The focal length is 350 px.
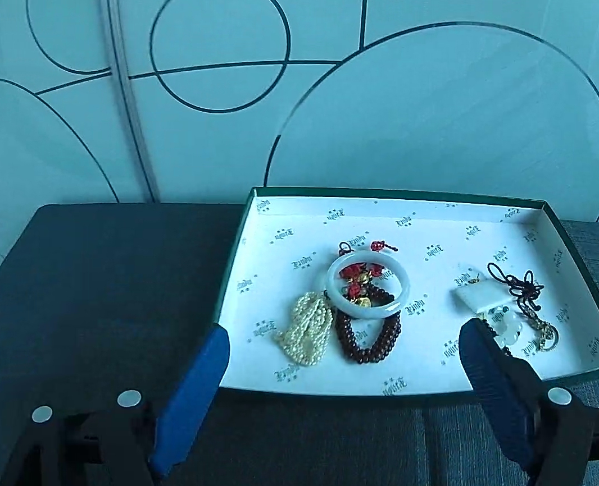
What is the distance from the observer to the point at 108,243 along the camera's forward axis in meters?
0.342

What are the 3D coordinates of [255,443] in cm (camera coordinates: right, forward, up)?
(-3.3, 19.7, -13.1)

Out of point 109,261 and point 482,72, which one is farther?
point 109,261

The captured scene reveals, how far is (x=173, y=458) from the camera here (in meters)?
0.068

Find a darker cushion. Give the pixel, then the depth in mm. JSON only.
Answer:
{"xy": [105, 299], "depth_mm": 287}

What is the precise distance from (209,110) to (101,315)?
0.766ft

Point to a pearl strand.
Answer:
(305, 328)

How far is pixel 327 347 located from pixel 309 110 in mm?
231

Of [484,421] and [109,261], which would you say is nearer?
[484,421]

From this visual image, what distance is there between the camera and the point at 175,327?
0.872 ft

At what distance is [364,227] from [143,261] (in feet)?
0.745

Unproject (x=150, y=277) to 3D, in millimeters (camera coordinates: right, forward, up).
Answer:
(-143, 306, -33)

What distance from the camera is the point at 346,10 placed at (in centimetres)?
25.9

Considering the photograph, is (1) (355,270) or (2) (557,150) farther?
(2) (557,150)

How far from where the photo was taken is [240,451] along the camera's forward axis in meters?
0.193

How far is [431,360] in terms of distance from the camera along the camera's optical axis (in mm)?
232

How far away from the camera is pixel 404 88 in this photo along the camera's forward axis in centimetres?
30.4

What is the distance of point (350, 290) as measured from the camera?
26.5cm

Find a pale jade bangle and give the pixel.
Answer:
(367, 290)

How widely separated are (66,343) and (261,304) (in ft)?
0.623

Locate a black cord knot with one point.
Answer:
[521,285]

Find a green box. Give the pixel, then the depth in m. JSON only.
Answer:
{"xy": [591, 293], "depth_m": 0.230}

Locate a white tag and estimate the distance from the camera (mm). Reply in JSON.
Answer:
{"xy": [479, 297], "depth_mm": 266}
